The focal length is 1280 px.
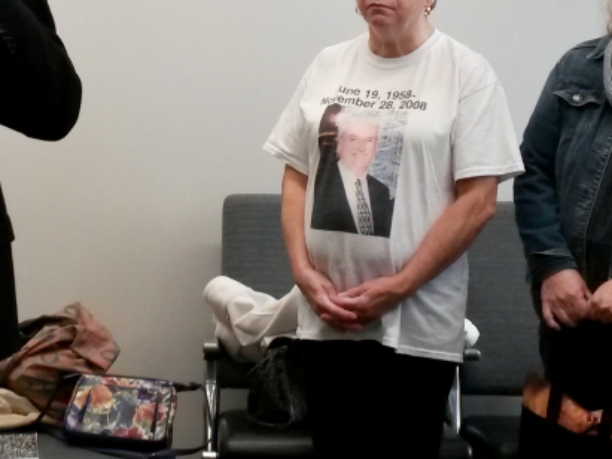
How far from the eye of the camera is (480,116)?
8.81 feet

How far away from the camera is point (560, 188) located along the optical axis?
8.86ft

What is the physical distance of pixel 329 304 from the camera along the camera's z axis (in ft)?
8.72

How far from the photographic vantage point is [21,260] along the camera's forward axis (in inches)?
152

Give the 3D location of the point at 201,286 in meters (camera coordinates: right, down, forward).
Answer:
(-0.32, 0.17, 3.90)

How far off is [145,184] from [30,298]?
492 mm

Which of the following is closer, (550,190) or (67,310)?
(550,190)

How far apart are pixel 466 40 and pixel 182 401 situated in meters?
1.41

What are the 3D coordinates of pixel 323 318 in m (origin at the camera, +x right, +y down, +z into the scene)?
(0.04, 0.18, 2.69)

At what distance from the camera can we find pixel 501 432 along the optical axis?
324cm

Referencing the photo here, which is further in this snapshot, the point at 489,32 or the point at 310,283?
the point at 489,32

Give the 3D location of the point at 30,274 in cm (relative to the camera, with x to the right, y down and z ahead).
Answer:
(-83, 14, 386)

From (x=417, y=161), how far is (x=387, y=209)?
12cm

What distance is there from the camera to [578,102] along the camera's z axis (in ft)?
8.75

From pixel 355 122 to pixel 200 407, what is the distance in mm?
1540

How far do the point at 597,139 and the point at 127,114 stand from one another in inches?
65.5

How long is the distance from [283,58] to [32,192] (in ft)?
2.82

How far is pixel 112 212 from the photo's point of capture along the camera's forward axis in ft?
12.6

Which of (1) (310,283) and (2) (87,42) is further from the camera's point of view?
(2) (87,42)

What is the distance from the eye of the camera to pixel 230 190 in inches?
152

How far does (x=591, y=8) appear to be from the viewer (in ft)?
12.8
